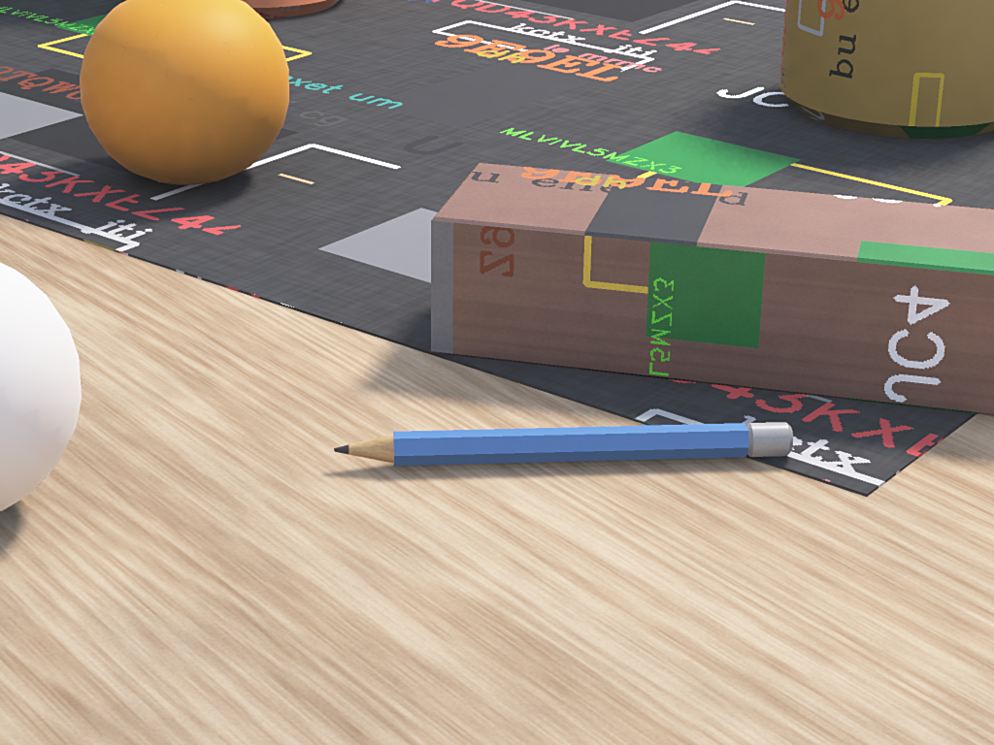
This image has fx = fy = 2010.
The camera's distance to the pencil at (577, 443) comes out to 44.5cm.
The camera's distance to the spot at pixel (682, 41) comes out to 79.0cm.
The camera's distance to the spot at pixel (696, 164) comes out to 64.7cm.
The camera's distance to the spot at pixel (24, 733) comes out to 35.0cm.
